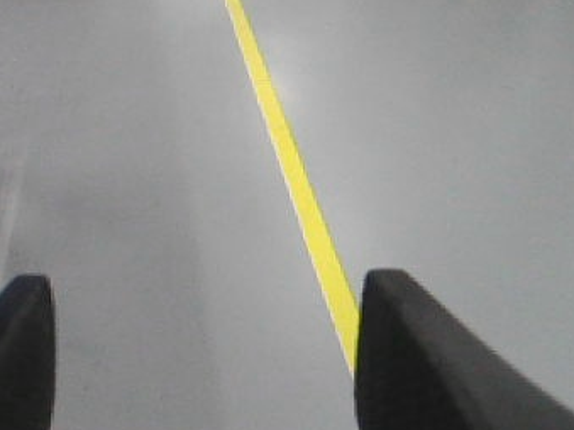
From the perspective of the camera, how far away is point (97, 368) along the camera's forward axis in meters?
1.483

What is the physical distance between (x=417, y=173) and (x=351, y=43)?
30.65 inches

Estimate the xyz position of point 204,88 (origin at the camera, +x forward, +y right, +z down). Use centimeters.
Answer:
(237.2, -23.7, -36.1)

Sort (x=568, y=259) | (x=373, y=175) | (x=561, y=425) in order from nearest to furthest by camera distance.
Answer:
(x=561, y=425) → (x=568, y=259) → (x=373, y=175)

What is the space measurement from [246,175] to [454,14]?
50.80 inches

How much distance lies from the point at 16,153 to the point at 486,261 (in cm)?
113.8

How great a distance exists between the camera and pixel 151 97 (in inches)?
91.22

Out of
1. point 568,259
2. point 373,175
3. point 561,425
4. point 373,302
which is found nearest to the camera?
point 561,425

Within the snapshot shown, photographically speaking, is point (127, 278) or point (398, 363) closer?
point (398, 363)

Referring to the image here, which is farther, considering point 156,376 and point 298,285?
point 298,285

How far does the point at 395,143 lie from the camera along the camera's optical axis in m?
2.181

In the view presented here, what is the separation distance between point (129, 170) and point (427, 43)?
3.893 feet

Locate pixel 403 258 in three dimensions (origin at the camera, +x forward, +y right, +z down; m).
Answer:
(1.791, 0.241, 0.087)

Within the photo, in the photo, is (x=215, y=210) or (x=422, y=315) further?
(x=215, y=210)

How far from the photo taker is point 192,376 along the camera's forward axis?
148.0 centimetres

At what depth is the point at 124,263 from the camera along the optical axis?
67.57 inches

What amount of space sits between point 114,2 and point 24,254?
144.6 cm

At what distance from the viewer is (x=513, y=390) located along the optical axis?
0.306ft

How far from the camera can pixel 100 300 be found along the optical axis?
162.0 cm

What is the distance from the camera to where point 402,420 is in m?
0.106

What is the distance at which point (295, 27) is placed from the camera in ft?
9.097

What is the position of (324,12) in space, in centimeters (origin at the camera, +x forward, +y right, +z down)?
(288.5, 13.3, -70.5)

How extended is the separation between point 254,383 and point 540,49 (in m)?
1.705
